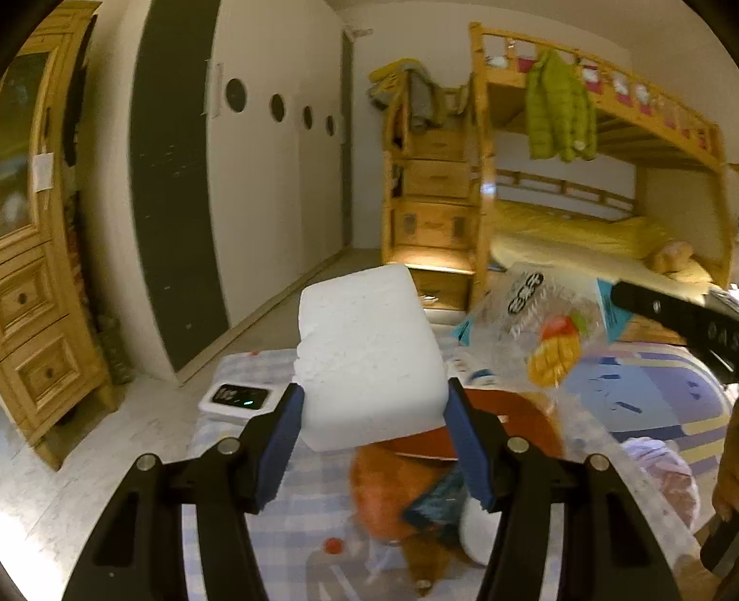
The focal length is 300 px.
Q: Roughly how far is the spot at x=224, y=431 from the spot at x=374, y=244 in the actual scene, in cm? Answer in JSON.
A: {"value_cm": 261.1}
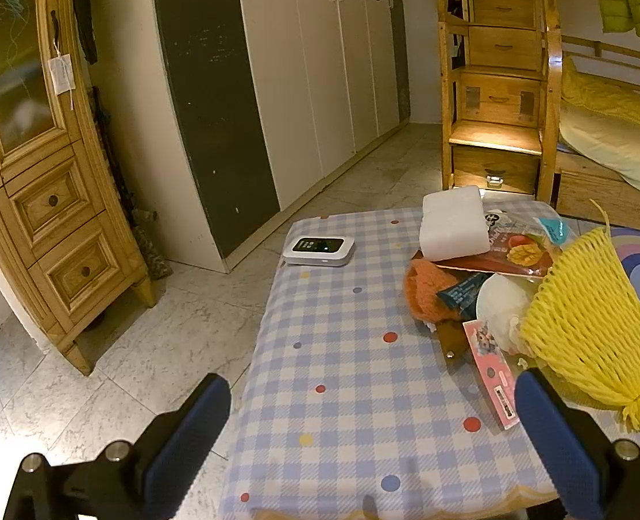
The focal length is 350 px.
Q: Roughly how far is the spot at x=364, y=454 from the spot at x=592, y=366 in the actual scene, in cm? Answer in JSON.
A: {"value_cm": 20.6}
